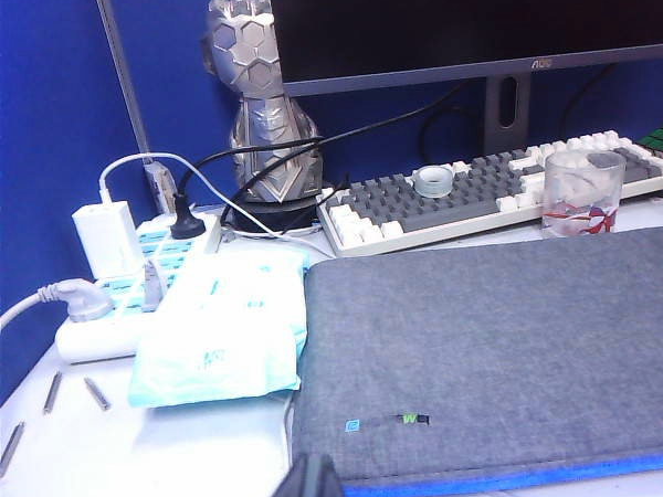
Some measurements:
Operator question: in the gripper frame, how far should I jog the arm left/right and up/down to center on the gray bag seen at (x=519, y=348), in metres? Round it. right by 0.12 metres, down by 0.15 metres
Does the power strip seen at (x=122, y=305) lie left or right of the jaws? left
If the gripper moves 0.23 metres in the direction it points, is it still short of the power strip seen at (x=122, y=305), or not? yep
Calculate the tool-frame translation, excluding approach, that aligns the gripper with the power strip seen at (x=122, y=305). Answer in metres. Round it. left by 0.21 metres, down by 0.17 metres
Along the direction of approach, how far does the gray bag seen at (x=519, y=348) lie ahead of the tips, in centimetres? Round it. about 22 centimetres
